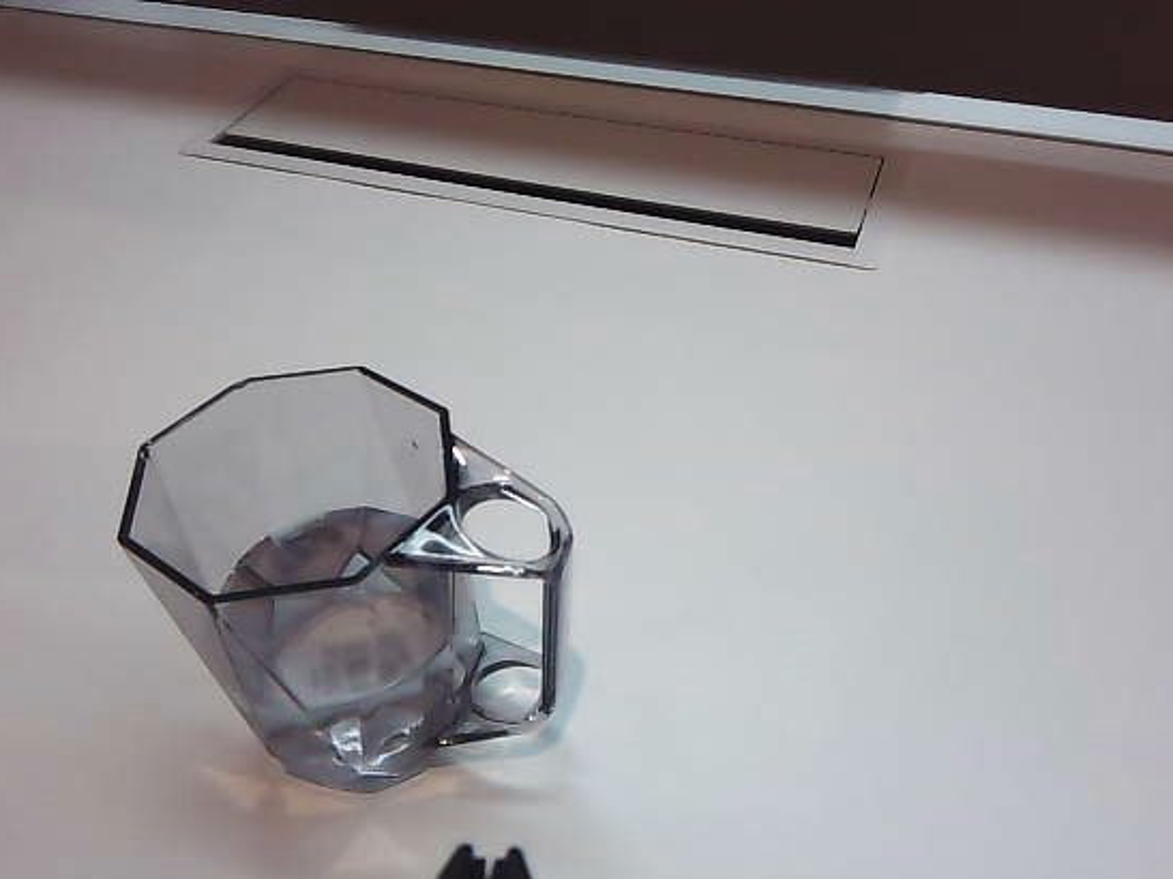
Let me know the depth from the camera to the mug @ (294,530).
approximately 28.3 centimetres
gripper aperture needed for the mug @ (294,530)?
approximately 8.8 centimetres
